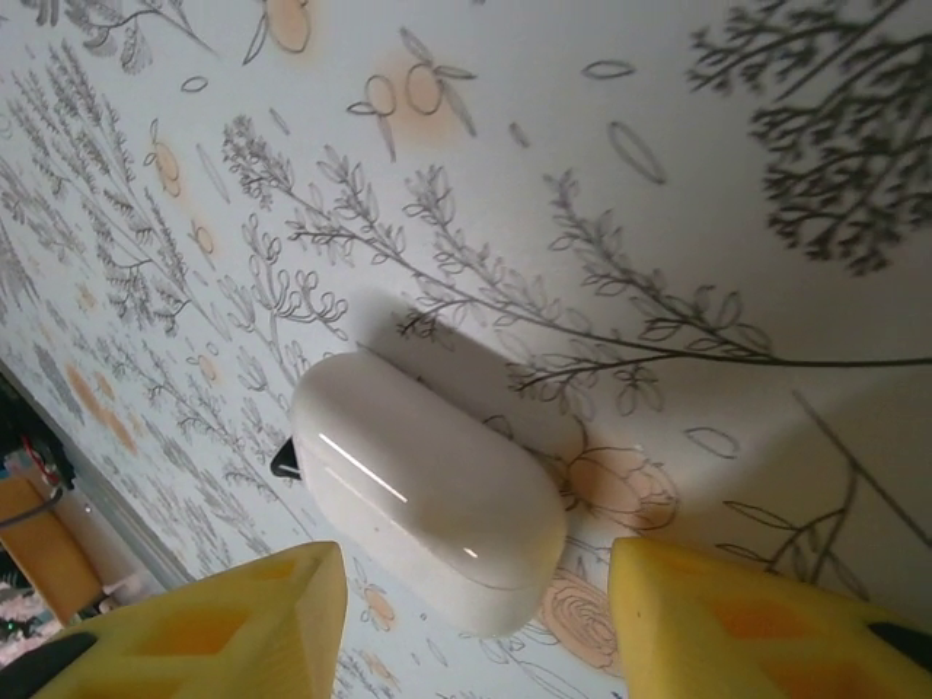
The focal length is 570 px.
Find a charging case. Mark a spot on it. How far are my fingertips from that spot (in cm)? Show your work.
Where the fingertips would meet: pixel (477, 565), depth ≈ 9.3 cm
Charging case: pixel (430, 488), depth ≈ 9.1 cm
Forward = object depth - fingertip depth = 9.1 - 9.3 = -0.2 cm
Right of the fingertips ≈ -0.8 cm
Down from the fingertips ≈ -1.3 cm
Straight-line distance = √(forward² + right² + down²) = √((-0.2)² + (-0.8)² + (-1.3)²) = 1.5 cm
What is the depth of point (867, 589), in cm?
7.2
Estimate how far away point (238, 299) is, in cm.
14.8
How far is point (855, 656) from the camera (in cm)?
5.8
